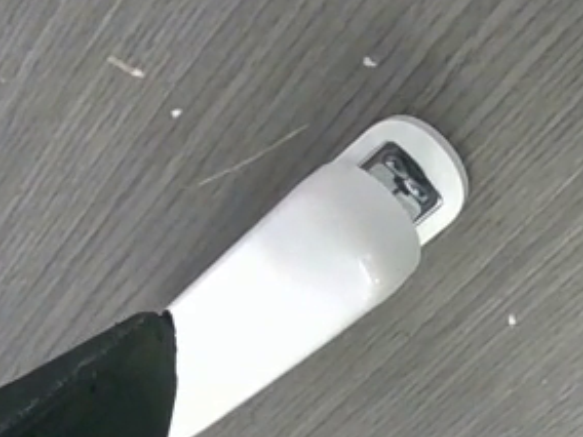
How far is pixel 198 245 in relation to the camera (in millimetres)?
250

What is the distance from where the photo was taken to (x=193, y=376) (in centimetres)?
20.8

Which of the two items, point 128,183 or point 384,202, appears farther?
point 128,183

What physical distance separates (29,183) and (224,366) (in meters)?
0.098

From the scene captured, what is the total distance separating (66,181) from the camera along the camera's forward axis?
0.261 m

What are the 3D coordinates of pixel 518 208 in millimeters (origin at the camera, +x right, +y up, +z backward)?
(55, 2, -208)

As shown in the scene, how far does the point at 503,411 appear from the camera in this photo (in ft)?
0.749

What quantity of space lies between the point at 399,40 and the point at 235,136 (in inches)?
2.04

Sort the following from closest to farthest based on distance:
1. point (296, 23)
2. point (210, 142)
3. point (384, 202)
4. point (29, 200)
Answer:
point (384, 202) → point (296, 23) → point (210, 142) → point (29, 200)

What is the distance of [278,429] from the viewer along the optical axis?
261 mm

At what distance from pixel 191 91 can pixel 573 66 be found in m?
0.098

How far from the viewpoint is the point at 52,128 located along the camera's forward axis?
0.257 m

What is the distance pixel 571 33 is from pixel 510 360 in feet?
0.276

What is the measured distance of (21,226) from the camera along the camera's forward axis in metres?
0.273

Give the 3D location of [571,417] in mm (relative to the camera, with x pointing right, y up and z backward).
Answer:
(72, -51, -221)

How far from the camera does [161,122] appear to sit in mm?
241

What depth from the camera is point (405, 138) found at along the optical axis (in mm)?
205

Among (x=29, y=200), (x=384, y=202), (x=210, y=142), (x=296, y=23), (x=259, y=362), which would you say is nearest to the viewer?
(x=384, y=202)

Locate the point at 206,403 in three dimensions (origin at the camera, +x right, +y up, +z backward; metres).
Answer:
(-0.019, -0.043, -0.210)

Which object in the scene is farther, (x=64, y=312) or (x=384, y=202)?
(x=64, y=312)

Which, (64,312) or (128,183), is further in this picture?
(64,312)

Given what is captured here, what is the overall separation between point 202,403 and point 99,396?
0.096 meters

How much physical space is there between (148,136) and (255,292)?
0.251 ft
